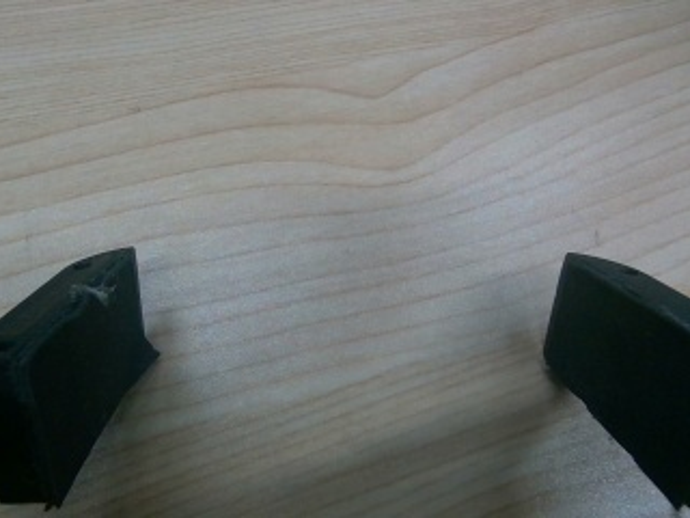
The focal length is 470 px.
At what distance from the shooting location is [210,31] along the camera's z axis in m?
0.14

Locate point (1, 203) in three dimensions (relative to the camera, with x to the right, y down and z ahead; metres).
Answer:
(-0.085, -0.014, 0.107)

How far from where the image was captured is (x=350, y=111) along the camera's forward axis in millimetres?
129

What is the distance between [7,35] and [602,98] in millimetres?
176

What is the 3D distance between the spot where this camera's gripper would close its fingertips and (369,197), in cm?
2.4

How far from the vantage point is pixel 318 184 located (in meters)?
0.12

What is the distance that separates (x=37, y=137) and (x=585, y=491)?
150 millimetres

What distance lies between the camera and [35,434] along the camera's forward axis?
0.186ft

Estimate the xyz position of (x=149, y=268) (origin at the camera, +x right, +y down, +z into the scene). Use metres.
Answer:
(-0.045, 0.002, 0.104)

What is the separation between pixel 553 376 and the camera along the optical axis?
10.2 cm

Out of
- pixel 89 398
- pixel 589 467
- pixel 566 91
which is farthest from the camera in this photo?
pixel 566 91

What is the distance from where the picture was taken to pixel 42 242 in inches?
4.09

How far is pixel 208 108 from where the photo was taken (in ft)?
0.41

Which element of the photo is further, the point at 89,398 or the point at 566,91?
the point at 566,91

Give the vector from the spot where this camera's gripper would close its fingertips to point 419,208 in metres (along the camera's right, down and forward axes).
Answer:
(0.019, -0.020, 0.003)

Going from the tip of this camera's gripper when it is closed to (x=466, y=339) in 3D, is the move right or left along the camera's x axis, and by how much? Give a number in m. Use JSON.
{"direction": "right", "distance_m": 0.027}

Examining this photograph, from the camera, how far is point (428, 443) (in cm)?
9.3

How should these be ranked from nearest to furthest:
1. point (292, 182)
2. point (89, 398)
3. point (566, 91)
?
point (89, 398) < point (292, 182) < point (566, 91)

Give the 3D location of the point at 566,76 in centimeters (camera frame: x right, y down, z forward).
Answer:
(6.4, -5.3, 14.2)

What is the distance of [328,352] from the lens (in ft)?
0.33

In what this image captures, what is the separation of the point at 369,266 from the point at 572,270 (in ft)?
0.14

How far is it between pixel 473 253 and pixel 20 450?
0.10m

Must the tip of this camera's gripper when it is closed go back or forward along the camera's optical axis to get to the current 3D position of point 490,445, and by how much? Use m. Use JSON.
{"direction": "back", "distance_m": 0.020}

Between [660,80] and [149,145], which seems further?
[660,80]

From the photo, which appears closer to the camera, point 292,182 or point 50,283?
point 50,283

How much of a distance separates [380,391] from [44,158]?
0.333 feet
